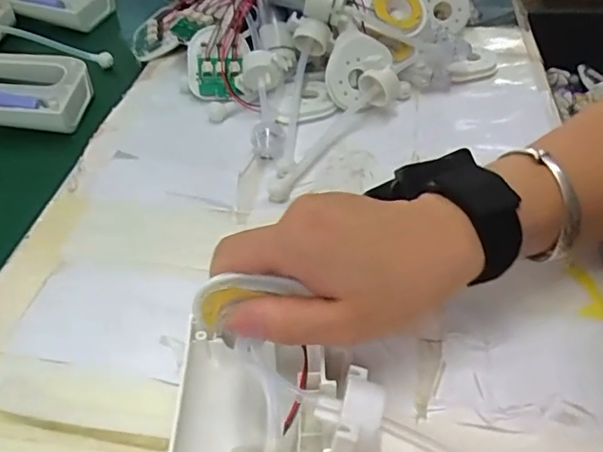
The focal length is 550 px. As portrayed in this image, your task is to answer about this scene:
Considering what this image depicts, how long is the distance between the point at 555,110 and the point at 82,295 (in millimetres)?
364

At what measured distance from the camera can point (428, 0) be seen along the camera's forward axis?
0.47 metres

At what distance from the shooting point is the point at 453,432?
243 millimetres

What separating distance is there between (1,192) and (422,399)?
485 mm

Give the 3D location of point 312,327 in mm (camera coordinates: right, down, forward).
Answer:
(5, 42, 228)

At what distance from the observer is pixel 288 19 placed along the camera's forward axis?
42.6 centimetres

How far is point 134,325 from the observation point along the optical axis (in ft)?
0.94

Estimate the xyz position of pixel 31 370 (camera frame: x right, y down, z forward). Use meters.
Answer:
(-0.128, 0.069, 0.265)

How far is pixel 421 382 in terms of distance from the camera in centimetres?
26.2

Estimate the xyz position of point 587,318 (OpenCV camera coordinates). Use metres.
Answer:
(0.149, 0.048, 0.285)

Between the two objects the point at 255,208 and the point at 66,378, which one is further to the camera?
the point at 255,208

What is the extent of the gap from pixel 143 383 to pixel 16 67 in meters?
0.34

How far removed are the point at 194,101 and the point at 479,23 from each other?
0.943 feet

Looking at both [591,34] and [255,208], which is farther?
[591,34]

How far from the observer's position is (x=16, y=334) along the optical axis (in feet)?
0.93

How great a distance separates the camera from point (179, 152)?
0.39m

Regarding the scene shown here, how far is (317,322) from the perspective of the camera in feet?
0.75

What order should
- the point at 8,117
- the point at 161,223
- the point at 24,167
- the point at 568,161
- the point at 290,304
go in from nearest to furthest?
the point at 290,304, the point at 568,161, the point at 161,223, the point at 8,117, the point at 24,167

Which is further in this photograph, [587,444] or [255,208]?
[255,208]

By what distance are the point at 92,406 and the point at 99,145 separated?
0.654ft

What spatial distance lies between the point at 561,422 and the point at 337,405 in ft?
0.34

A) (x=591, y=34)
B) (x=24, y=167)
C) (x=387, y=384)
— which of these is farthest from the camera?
(x=591, y=34)

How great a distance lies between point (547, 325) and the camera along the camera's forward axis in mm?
285
